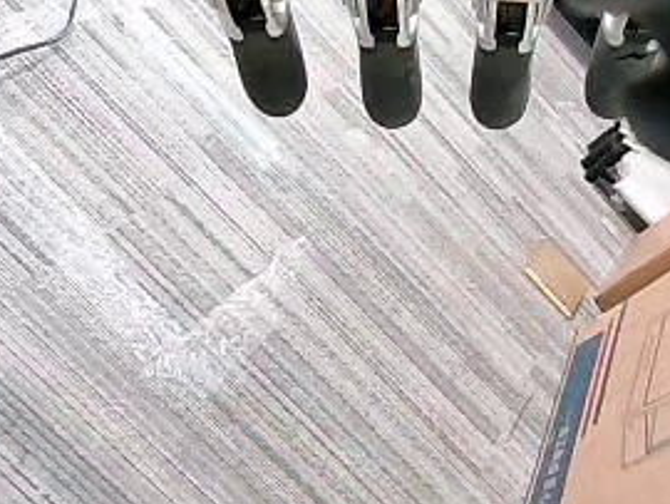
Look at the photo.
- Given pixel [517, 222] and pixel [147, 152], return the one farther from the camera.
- Pixel [517, 222] is more distant.
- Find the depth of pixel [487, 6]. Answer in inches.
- Maybe 5.7 inches.
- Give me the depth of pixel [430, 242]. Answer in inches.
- Looks like 40.3 inches.
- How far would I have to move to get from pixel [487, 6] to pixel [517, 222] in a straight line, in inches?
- I get 41.9 inches.
